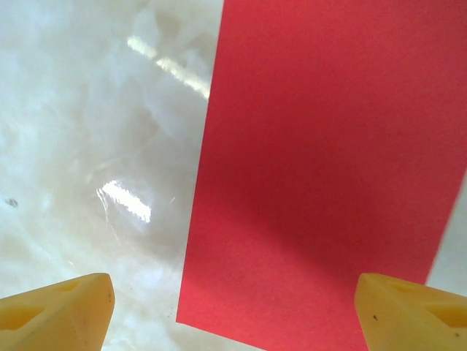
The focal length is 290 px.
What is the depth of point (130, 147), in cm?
11.3
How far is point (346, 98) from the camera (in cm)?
10.1
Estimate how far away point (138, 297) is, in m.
0.129
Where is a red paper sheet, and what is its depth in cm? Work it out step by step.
Location: (333, 164)
Edges: (202, 151), (458, 189)
Size in pixels = √((458 − 202)² + (189 − 151)²) = 259 px
Actual size ≈ 9.6 cm
Distance from the camera = focal length × actual size / size in pixels = 290 × 9.6 / 259 = 10.7 cm
